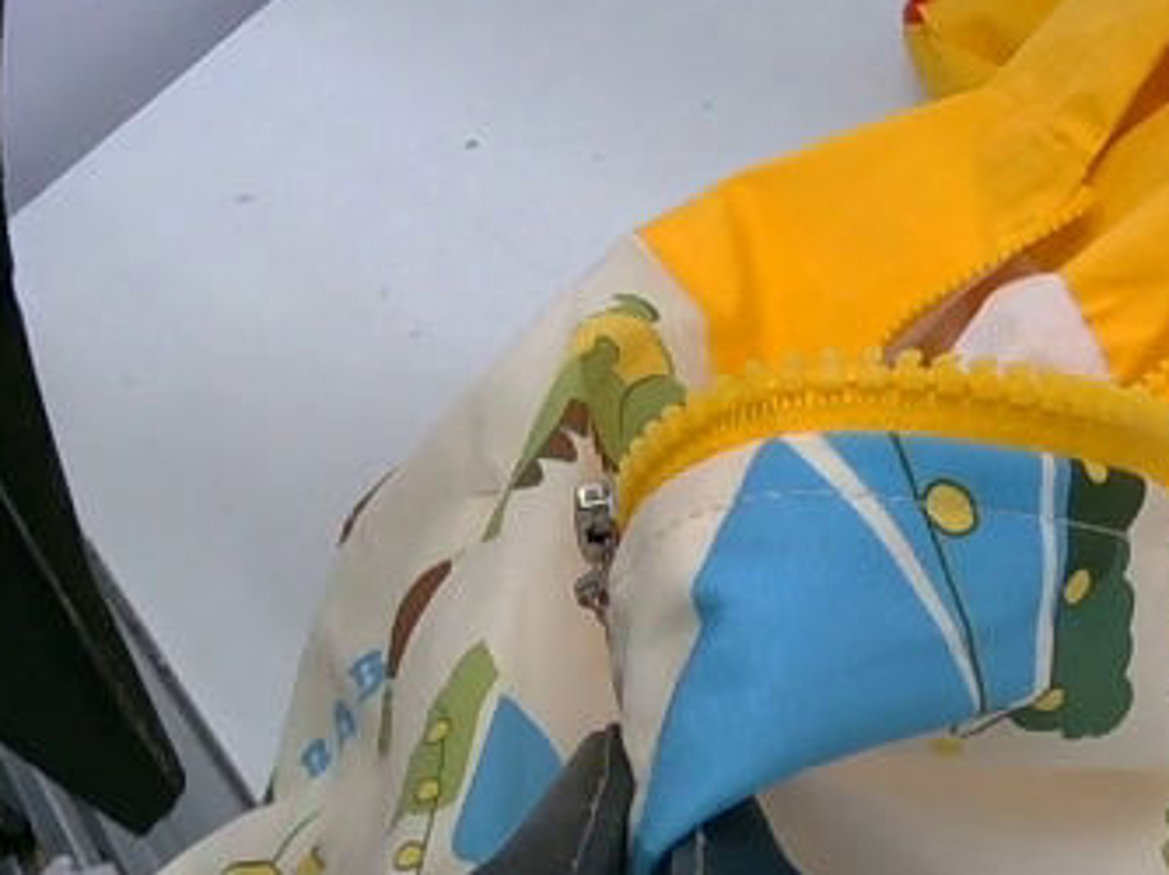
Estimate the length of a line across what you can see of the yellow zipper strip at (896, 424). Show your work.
Actual span ≈ 4.9 cm
Edge pixels: (632, 449), (1159, 401)
Span in pixels = sqrt((1159 - 632)^2 + (449 - 401)^2) = 529 px
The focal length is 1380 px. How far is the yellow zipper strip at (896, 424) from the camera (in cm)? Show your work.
Depth = focal length * actual span / span in pixels = 1380 * 4.9 / 529 = 12.8 cm
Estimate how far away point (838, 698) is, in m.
0.110
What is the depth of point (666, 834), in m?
0.109
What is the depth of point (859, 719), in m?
0.111
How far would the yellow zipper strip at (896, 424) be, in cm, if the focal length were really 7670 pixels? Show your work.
Depth = focal length * actual span / span in pixels = 7670 * 4.9 / 529 = 71.0 cm
